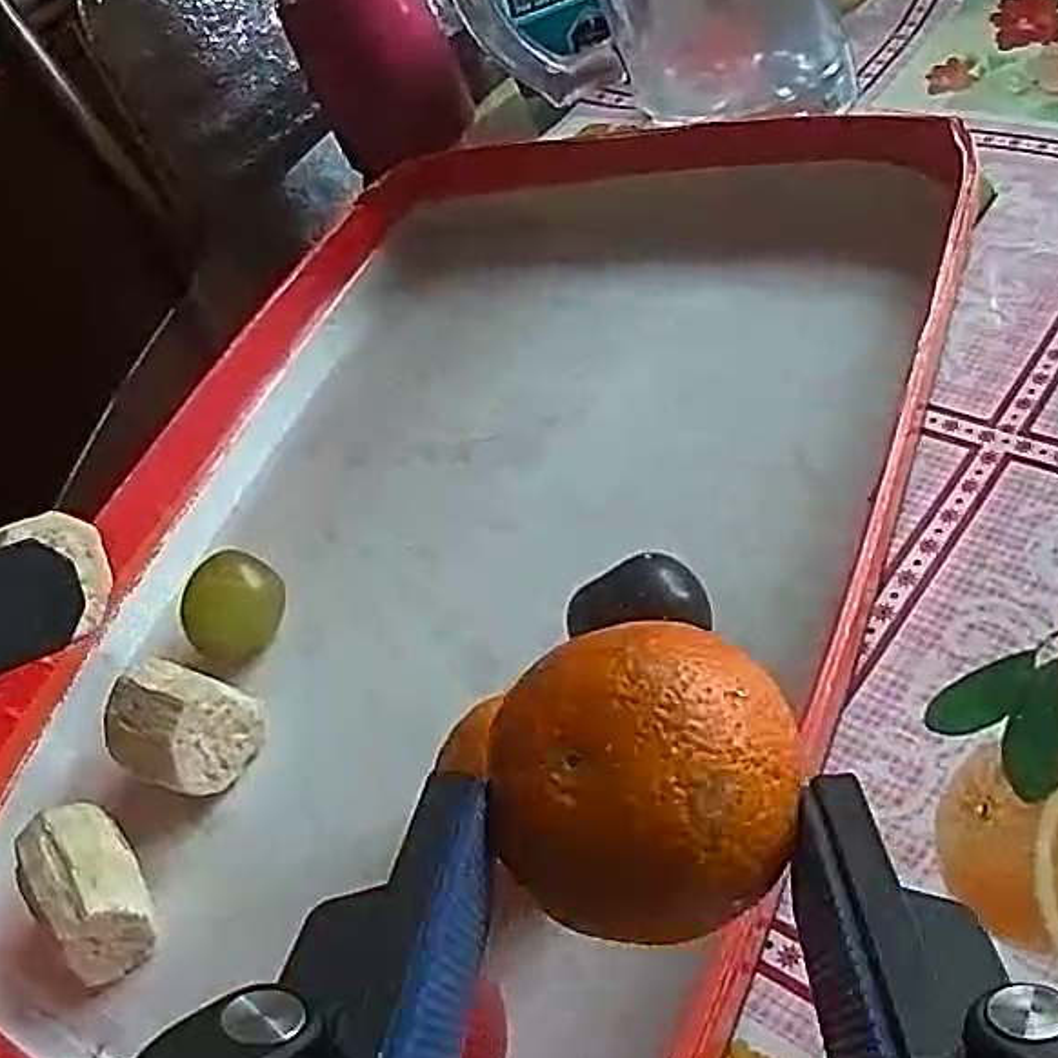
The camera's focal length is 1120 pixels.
Q: If this photo were mirrored horizontally, which would appear on the left, the orange at 651,760 or the beige chunk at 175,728?
A. the beige chunk
B. the orange
A: B
Q: Starting at the beige chunk in the picture, which horizontal direction leads away from the orange at 651,760, left or right?
A. left
B. right
A: A
Q: If a radar at the camera scanned the scene, which of the orange at 651,760 or the beige chunk would give the shorter echo delay?
A. the orange
B. the beige chunk
A: A
